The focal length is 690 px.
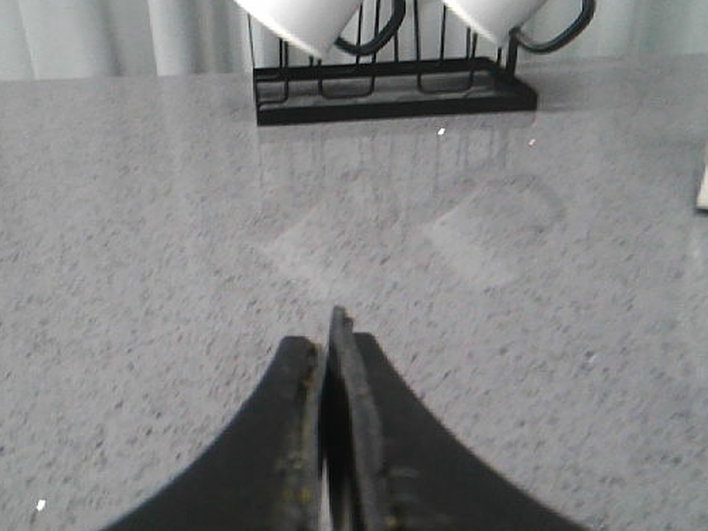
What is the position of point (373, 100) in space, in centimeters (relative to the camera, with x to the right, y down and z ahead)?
(1.6, -13.6, 56.9)

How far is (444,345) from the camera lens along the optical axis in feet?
0.971

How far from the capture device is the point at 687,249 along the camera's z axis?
1.204ft

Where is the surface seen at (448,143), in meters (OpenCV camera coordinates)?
(0.068, -0.089, 0.503)

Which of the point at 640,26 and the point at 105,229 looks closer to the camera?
the point at 105,229

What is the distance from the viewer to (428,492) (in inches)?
2.71

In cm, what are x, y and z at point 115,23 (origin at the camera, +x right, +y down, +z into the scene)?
(-23.2, -23.5, 66.0)

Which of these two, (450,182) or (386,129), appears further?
(386,129)

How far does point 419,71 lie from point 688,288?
0.363m

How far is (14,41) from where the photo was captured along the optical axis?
0.648m

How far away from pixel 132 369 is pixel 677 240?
0.280 m

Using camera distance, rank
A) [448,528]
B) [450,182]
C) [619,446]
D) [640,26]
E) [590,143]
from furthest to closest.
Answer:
[640,26], [590,143], [450,182], [619,446], [448,528]

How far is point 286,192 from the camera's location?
1.408 feet

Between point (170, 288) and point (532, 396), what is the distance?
172mm

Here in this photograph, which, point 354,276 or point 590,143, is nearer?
point 354,276

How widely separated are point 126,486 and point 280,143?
0.319 meters

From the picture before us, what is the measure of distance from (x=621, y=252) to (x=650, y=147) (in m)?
0.164

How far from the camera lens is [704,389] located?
0.274 metres

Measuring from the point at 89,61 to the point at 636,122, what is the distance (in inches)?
19.53

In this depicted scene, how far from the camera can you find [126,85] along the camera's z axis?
0.644 metres

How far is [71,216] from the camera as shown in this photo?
40.2cm

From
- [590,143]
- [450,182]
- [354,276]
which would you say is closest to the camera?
[354,276]

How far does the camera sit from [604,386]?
0.903 feet
